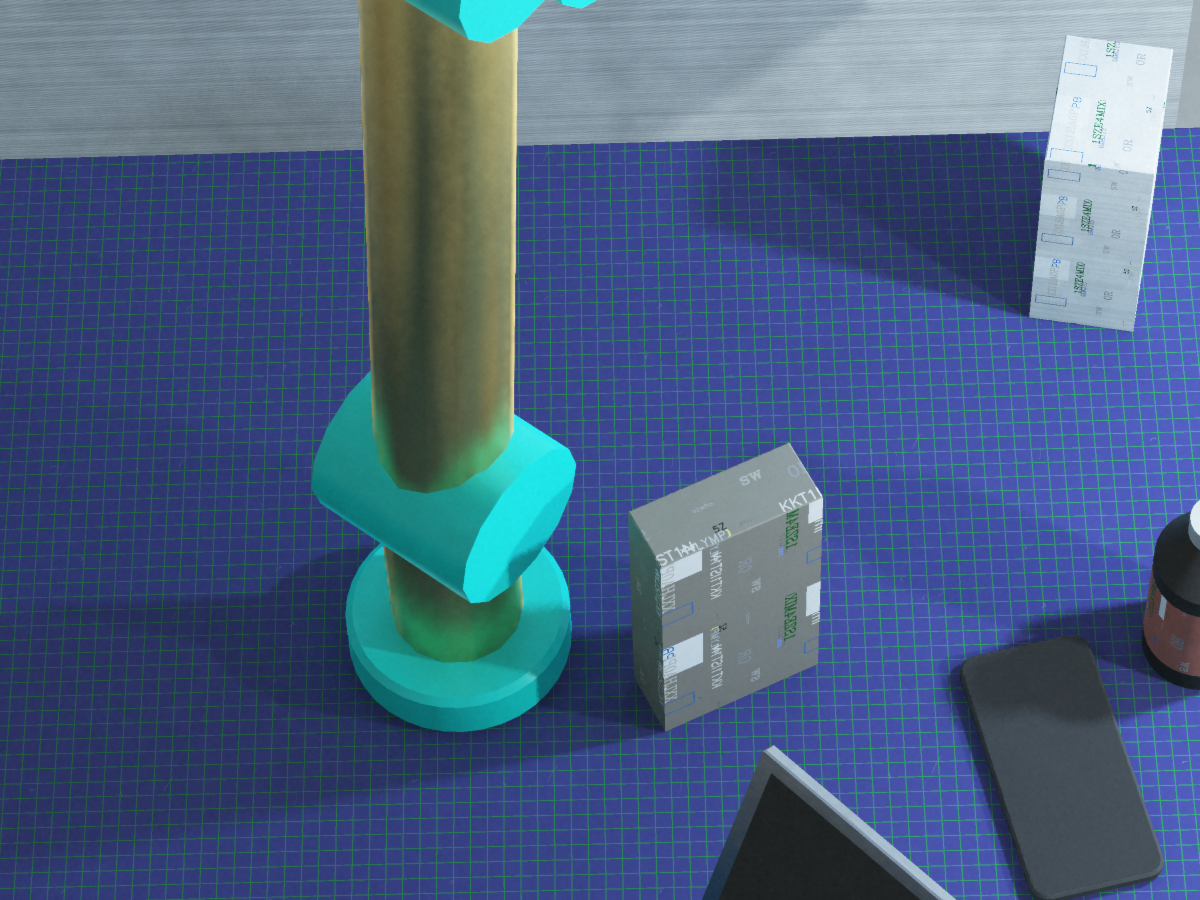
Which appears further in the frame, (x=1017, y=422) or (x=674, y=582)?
(x=1017, y=422)

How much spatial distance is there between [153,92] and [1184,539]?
985 millimetres

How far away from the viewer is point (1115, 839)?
7.781 ft

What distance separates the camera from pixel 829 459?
8.261ft

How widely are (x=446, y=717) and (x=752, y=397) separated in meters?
0.28

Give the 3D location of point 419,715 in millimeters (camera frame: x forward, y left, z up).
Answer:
(2415, 99, -146)

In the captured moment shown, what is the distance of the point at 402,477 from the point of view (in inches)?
89.27

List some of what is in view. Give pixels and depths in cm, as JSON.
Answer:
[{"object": "box", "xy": [1099, 182], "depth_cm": 244.5}]

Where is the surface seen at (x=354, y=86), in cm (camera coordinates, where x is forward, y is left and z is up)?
(305.2, 17.1, 25.3)

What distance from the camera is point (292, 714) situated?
7.994 ft

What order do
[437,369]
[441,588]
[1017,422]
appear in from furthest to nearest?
1. [1017,422]
2. [441,588]
3. [437,369]

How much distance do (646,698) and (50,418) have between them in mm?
395

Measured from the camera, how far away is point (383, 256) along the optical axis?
2131 millimetres

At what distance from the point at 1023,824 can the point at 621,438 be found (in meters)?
0.34

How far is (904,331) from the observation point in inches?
100.96

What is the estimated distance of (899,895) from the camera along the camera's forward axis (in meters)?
2.16

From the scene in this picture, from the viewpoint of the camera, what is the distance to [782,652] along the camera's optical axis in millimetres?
2414

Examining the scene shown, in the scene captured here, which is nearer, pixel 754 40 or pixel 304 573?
pixel 304 573
